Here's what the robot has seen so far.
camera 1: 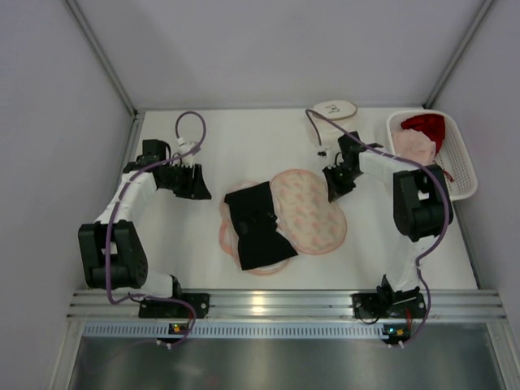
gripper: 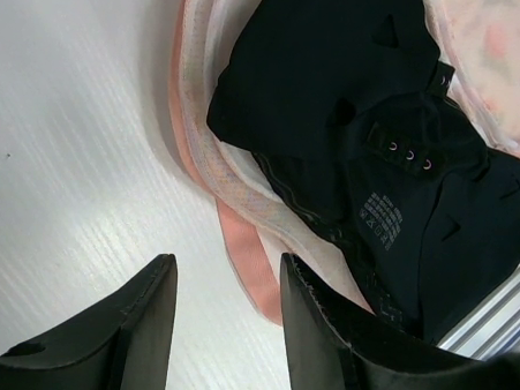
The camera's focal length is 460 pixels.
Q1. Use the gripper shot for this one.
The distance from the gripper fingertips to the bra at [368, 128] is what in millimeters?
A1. Approximately 152 millimeters.

